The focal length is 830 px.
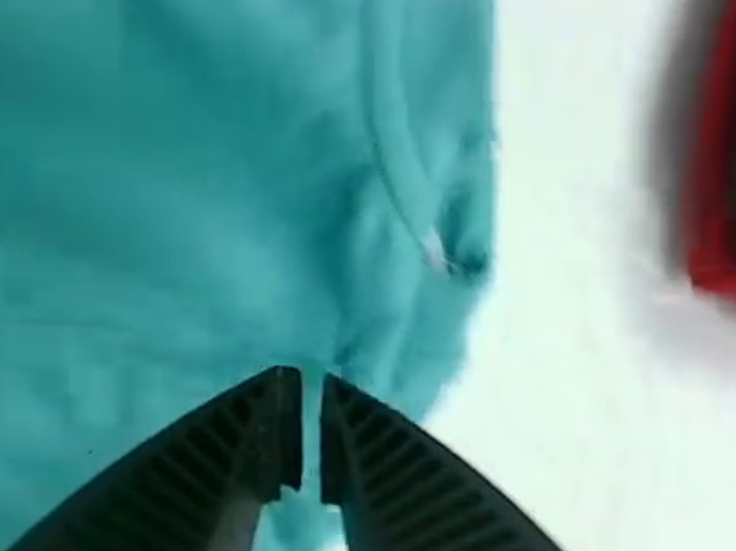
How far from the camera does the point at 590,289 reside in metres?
0.202

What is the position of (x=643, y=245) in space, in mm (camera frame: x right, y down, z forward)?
(67, -7, 203)

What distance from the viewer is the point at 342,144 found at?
0.614 feet

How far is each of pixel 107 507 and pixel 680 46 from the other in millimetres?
172

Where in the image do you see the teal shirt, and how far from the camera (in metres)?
[54, 166], 0.182 metres

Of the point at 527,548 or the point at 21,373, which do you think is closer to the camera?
the point at 527,548

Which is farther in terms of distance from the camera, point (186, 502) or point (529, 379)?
point (529, 379)

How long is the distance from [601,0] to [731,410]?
0.342ft

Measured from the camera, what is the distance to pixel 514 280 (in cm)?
20.1

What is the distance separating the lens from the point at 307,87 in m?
0.184

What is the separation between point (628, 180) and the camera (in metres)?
0.203

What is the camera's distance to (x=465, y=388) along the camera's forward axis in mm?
200

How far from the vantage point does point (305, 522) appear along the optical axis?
0.618 ft

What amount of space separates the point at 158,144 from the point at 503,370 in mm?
97

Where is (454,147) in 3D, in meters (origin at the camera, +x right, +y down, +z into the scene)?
(0.020, -0.030, 0.192)

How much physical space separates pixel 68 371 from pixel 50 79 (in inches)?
2.56

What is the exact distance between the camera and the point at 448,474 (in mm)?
109
